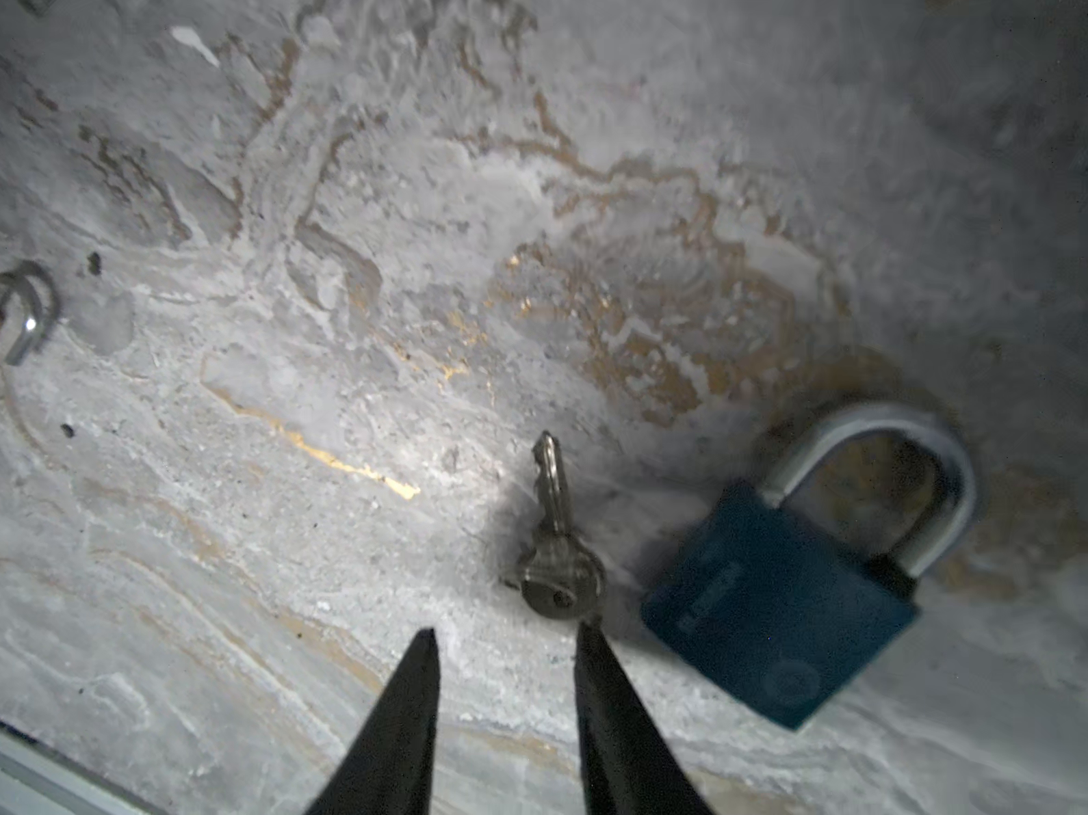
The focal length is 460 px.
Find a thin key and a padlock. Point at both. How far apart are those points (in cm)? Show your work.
Thin key: at (551, 483), depth ≈ 10.8 cm
Padlock: at (770, 608), depth ≈ 8.7 cm
Gap across the image ≈ 4.4 cm
Depth gap = 10.8 - 8.7 = 2.1 cm
Total distance = sqrt(gap across the image^2 + depth gap^2) = sqrt(4.4^2 + 2.1^2) = 4.9 cm
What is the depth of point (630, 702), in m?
0.071
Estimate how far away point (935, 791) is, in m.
0.100
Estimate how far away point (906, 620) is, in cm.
8.2
